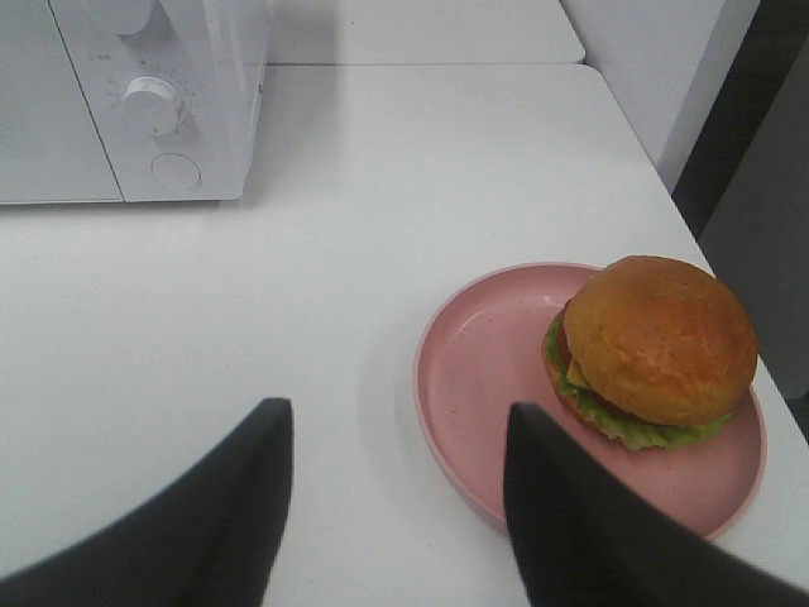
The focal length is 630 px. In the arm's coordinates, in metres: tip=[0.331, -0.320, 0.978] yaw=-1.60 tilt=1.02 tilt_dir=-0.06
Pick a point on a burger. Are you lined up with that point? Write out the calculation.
Burger: at (657, 348)
Going straight down, the gripper lands: below the picture
Gap right in the picture ≈ 0.143 m
Gap up in the picture ≈ 0.123 m
Picture right, in the arm's axes = (cos(yaw), sin(yaw)) = (cos(-1.60), sin(-1.60)) = (-0.029, -1.000)
Picture up, in the arm's axes = (-sin(yaw), cos(yaw)) = (1.000, -0.029)
Move = gap right × picture right + gap up × picture up = 0.143 × (-0.029, -1.000) + 0.123 × (1.000, -0.029) = (0.119, -0.147) m
Goal = tip + move = (0.331, -0.320) + (0.119, -0.147) = (0.450, -0.467) m
Distance to move = √(0.119² + (-0.147)²) = 0.189 m
Lined up (within 0.02 m)? 0.189 ≥ 0.02, so no
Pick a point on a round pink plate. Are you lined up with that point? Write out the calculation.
Round pink plate: at (480, 380)
Going straight down, the gripper lands: below the picture
Gap right in the picture ≈ 0.067 m
Gap up in the picture ≈ 0.148 m
Picture right, in the arm's axes = (cos(yaw), sin(yaw)) = (cos(-1.60), sin(-1.60)) = (-0.029, -1.000)
Picture up, in the arm's axes = (-sin(yaw), cos(yaw)) = (1.000, -0.029)
Move = gap right × picture right + gap up × picture up = 0.067 × (-0.029, -1.000) + 0.148 × (1.000, -0.029) = (0.146, -0.071) m
Goal = tip + move = (0.331, -0.320) + (0.146, -0.071) = (0.477, -0.391) m
Distance to move = √(0.146² + (-0.071)²) = 0.162 m
Lined up (within 0.02 m)? 0.162 ≥ 0.02, so no
